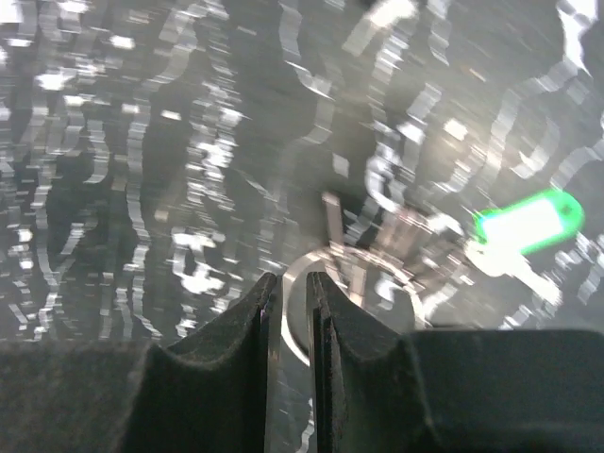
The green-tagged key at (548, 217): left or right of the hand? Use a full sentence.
The lateral correction needed for the green-tagged key at (548, 217) is to the right.

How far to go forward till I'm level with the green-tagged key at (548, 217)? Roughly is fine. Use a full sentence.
In the gripper's forward direction, the gap from the tips to the green-tagged key at (548, 217) measures 4 centimeters.

